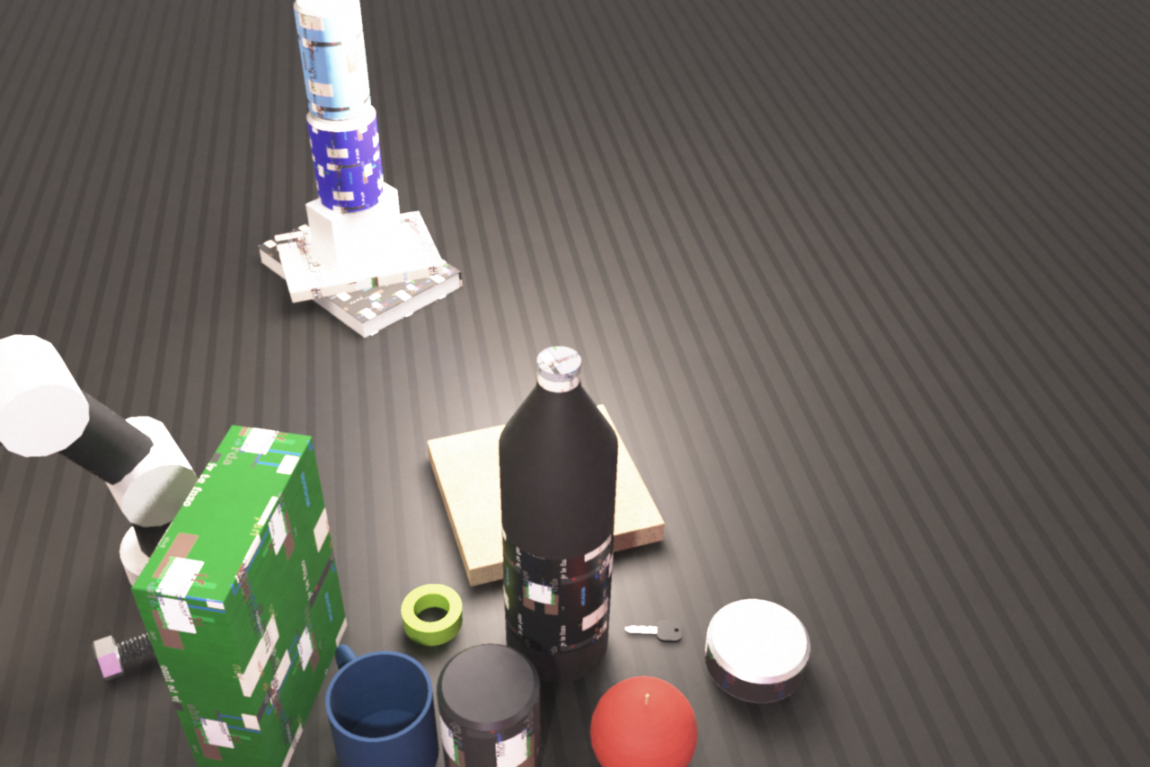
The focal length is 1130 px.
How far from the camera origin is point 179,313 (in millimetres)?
1320

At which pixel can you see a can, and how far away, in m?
(490, 709), 0.796 m

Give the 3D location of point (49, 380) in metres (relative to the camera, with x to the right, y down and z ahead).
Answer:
(-0.381, -0.002, 0.822)

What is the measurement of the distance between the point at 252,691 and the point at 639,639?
0.338m

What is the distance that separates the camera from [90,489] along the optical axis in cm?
110.3

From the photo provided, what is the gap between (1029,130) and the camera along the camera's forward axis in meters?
1.693

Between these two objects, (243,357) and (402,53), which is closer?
(243,357)

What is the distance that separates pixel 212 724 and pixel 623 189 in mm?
947

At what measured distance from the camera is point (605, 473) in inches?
31.69

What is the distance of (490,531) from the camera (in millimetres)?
1038

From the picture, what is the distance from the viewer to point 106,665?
92.1 cm

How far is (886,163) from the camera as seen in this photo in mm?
1611

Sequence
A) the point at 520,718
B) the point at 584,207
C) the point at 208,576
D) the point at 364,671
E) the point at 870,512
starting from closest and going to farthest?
the point at 208,576, the point at 520,718, the point at 364,671, the point at 870,512, the point at 584,207

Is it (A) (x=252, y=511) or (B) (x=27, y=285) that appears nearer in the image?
(A) (x=252, y=511)

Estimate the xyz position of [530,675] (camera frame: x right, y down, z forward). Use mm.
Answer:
(-32, 211, 817)

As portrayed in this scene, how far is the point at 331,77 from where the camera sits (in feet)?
3.878

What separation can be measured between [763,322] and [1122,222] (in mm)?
555

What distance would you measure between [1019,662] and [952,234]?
67.5 cm
